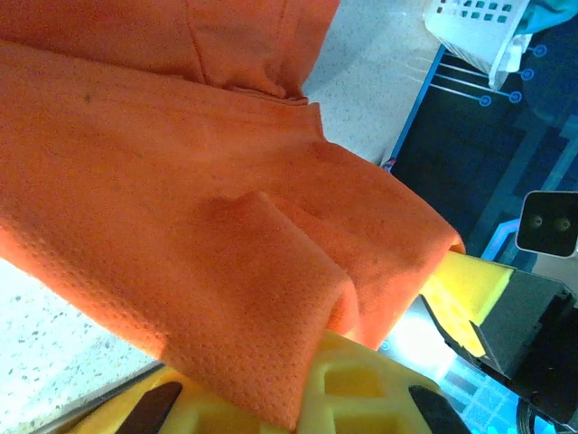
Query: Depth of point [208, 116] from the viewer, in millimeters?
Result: 169 mm
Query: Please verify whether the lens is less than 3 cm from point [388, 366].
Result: no
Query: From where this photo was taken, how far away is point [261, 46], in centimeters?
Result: 19.7 cm
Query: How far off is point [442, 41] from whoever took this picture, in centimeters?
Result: 43.3 cm
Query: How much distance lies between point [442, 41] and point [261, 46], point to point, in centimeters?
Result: 33.6 cm
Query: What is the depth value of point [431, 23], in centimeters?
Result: 41.8 cm
